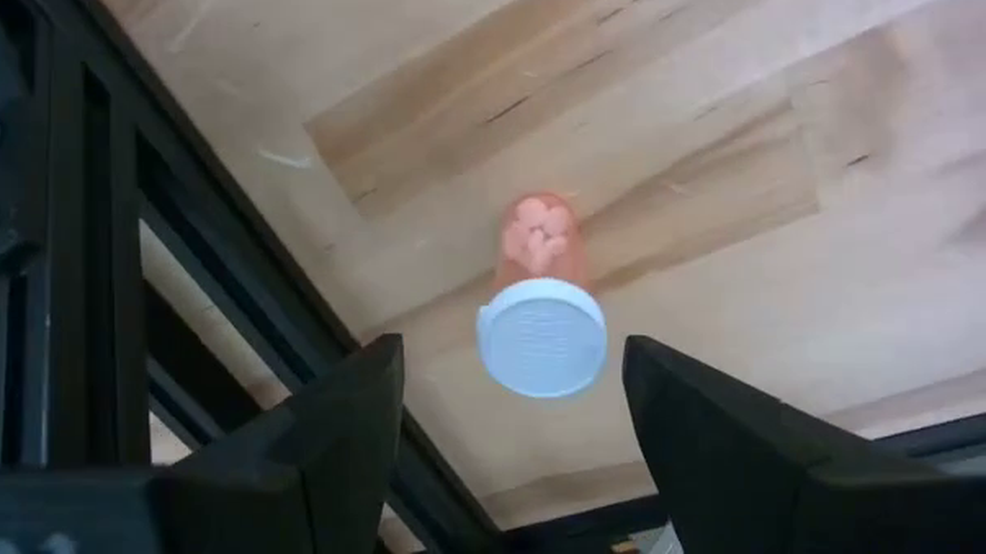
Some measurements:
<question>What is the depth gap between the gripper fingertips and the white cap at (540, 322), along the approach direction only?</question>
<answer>Roughly 8 millimeters.</answer>
